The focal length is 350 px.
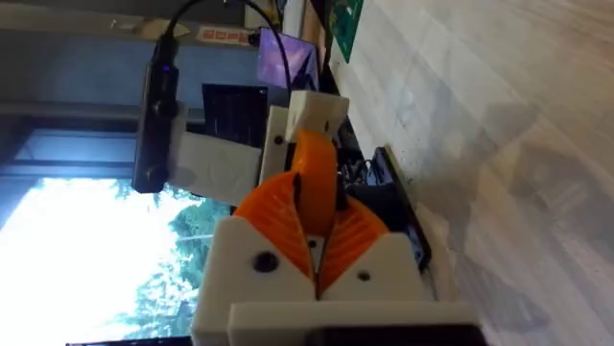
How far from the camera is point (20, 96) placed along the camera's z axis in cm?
292.7

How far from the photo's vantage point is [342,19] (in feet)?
2.404

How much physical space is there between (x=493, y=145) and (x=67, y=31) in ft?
10.773

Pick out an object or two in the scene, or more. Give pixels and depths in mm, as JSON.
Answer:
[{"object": "wedge", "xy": [312, 168], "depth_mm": 187}]

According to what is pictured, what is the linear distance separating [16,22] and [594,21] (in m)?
3.555

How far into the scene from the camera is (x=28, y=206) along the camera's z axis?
117.18 inches

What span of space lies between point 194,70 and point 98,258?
174.1 centimetres

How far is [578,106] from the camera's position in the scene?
226mm

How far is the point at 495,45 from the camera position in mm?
303

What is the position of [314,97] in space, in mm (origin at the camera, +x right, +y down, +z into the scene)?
(2, -49, 245)

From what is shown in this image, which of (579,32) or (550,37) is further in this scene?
(550,37)

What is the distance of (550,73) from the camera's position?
0.813ft

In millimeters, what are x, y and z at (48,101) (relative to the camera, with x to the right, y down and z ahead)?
(-2231, -563, 2979)

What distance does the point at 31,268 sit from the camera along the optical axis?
2773mm

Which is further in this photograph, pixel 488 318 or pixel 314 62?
pixel 314 62

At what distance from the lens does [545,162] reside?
24.9cm

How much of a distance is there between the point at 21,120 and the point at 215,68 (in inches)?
69.98

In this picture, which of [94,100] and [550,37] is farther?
[94,100]
